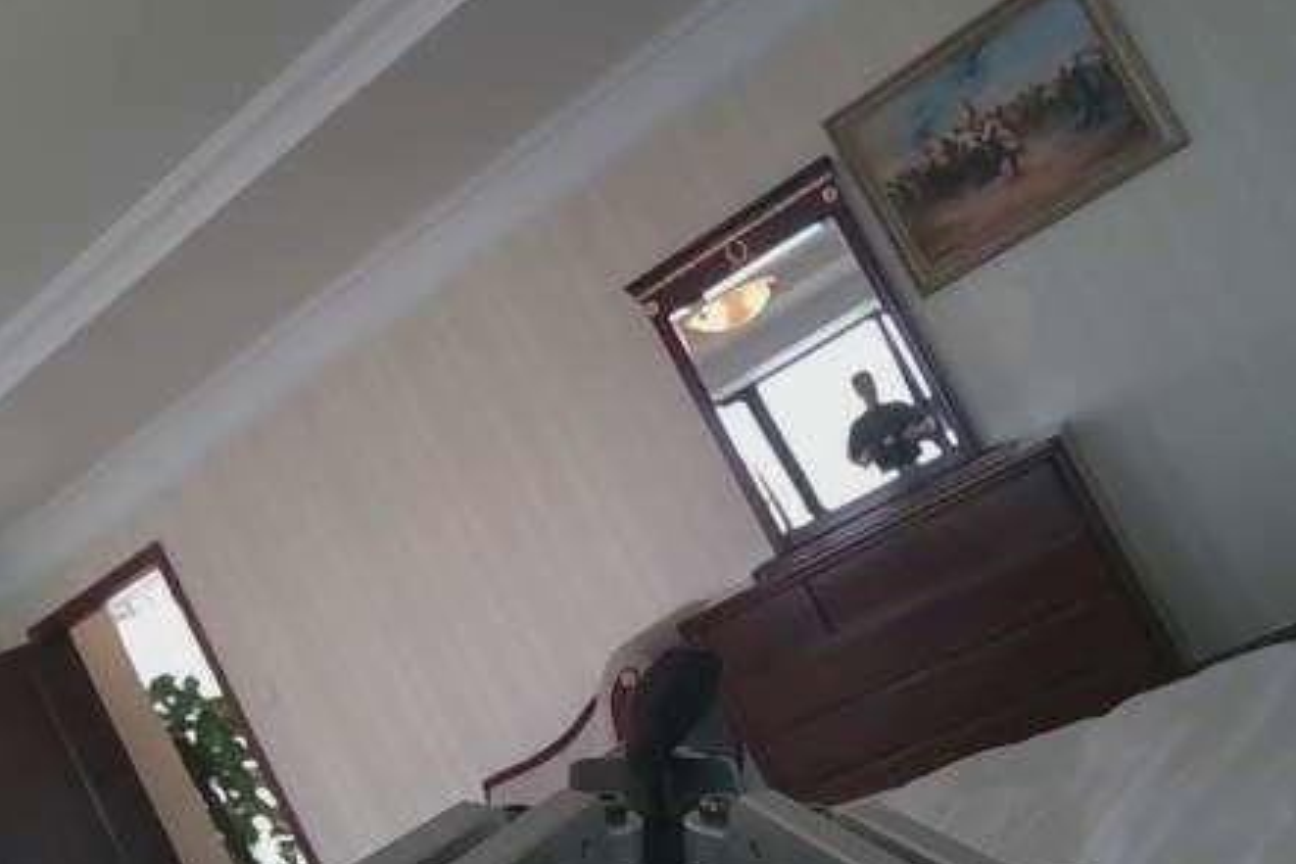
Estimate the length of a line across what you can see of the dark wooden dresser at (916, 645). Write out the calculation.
Real size ≈ 110.2 cm
Edges: (742, 733), (1116, 546)
Size in the image = sqrt((1116 - 742)^2 + (733 - 546)^2) = 418 px
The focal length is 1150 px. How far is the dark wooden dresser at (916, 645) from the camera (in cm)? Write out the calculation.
Depth = focal length * real size / size in the image = 1150 * 110.2 / 418 = 303.2 cm
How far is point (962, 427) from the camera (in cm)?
338.8
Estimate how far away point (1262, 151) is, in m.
3.017
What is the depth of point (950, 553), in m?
3.012
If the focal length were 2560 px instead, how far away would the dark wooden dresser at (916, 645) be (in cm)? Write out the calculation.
Depth = focal length * real size / size in the image = 2560 * 110.2 / 418 = 674.9 cm
